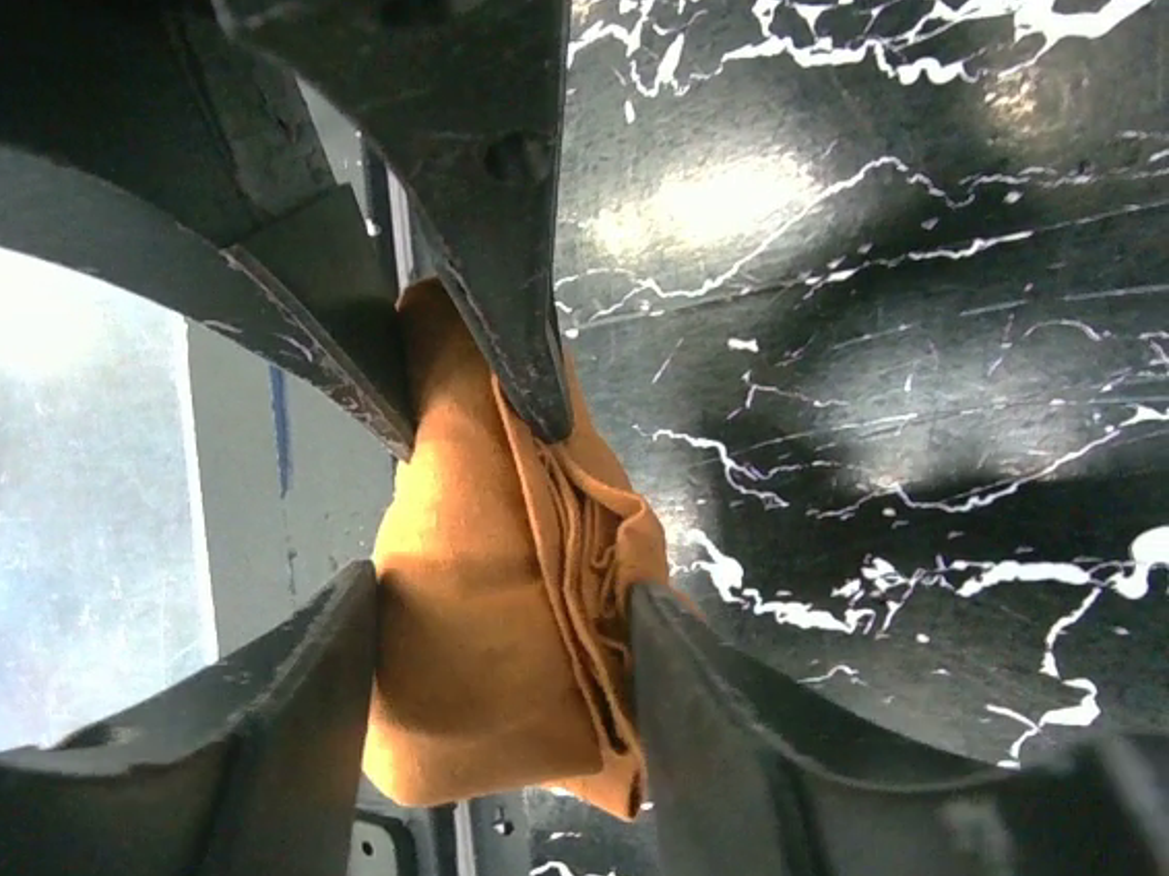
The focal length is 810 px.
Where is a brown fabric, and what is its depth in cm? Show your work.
Position in the image: (515, 542)
Opposite edges: (378, 538), (666, 567)
Span in pixels = √((666 - 378)² + (567 - 538)²) = 289 px
Actual span ≈ 5.3 cm
Distance = focal length · actual span / span in pixels = 810 · 5.3 / 289 = 14.9 cm
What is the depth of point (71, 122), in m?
0.070
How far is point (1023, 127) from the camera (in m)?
0.178
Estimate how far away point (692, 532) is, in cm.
23.0
